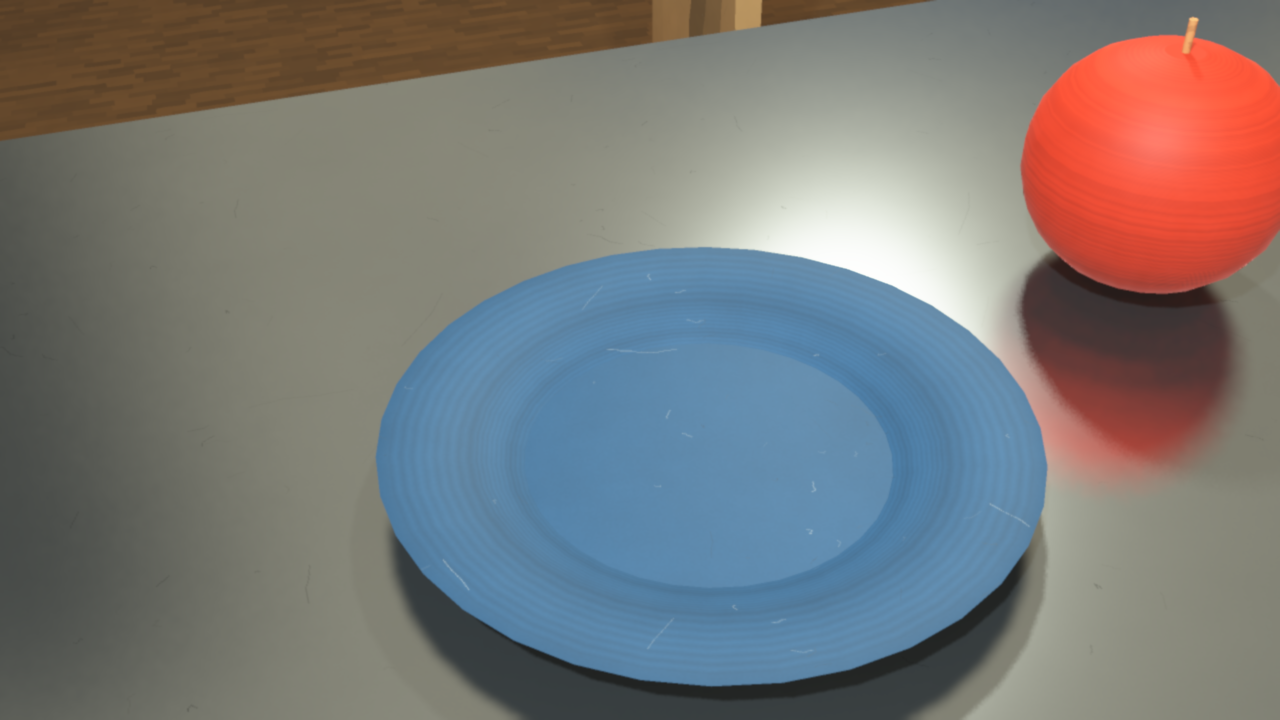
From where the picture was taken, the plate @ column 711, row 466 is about fourteen inches away.
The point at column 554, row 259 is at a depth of eighteen inches.
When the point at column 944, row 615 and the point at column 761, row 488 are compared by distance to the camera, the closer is the point at column 944, row 615.
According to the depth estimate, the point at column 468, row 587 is twelve inches from the camera.
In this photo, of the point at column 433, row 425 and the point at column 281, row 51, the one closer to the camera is the point at column 433, row 425.
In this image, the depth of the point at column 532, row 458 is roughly fourteen inches.
